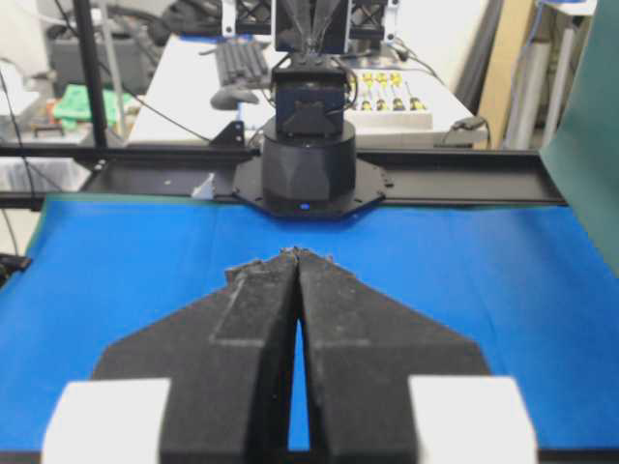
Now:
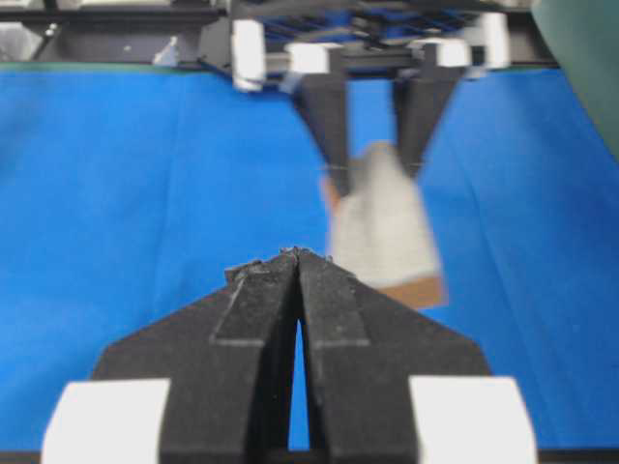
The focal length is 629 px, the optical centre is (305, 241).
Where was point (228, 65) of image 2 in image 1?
[260, 198]
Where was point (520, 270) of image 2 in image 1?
[537, 393]
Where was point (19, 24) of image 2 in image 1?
[71, 159]
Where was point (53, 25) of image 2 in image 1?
[102, 161]
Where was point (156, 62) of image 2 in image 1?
[194, 195]
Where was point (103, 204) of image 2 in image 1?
[139, 321]
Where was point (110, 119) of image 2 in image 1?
[150, 244]
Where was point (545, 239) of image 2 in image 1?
[561, 363]
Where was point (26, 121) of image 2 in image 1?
[73, 245]
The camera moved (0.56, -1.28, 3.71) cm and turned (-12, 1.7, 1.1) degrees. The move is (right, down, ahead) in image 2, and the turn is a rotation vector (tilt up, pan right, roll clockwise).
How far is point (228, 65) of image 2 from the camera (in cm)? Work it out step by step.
Match in image 1: (260, 198)
Lens distortion: small
Corrected for the turn = (260, 198) rotated by (12, -1.7, -1.1) degrees = (237, 63)
Disparity in x = 237 - 228 = 9 px, too small to triangulate
Depth ~ 75.0 cm
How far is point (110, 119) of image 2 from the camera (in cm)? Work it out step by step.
Match in image 1: (150, 244)
Lens distortion: small
Corrected for the turn = (150, 244) rotated by (12, -1.7, -1.1) degrees = (125, 113)
Disparity in x = 125 - 110 = 15 px
Pixels from centre = 125 - 305 = -180 px
Depth = (focal length * move right - pixels from centre * move ahead) / disparity = (629 * 0.56 - (-180) * 3.71) / 15 = (352.24 - (-667.8)) / 15 = 1020.04 / 15 = 68.0 cm
